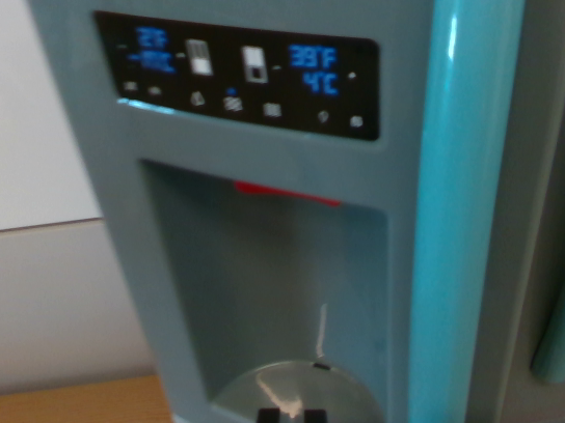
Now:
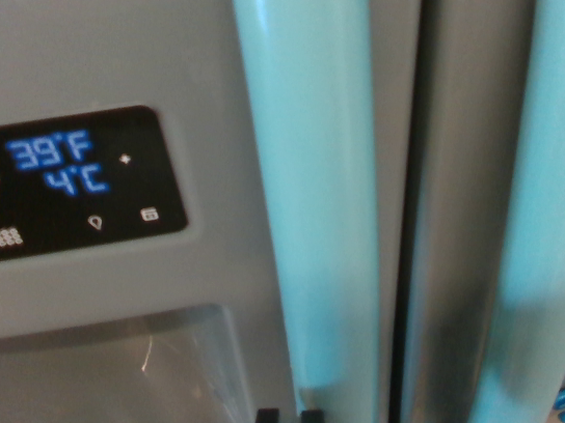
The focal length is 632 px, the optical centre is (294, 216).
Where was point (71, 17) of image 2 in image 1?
out of view
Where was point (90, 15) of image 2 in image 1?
out of view
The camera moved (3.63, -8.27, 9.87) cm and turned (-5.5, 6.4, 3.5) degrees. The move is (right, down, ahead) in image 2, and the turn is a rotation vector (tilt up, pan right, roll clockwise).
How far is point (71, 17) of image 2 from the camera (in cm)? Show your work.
Same point in image 1: out of view, so can't triangulate
Estimated depth ≈ 12.6 cm
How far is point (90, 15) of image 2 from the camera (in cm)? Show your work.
Same point in image 1: out of view, so can't triangulate
Estimated depth ≈ 12.6 cm
